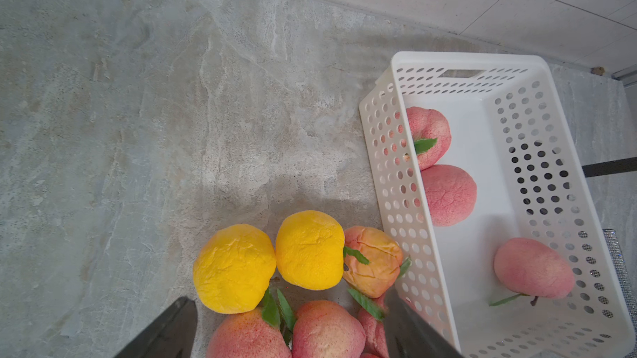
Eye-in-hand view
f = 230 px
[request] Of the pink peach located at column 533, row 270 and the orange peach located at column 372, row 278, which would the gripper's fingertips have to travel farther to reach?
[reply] The pink peach.
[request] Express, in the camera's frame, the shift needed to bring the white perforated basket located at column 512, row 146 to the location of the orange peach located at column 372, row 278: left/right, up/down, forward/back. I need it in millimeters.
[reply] Left 249 mm, down 131 mm, back 120 mm.
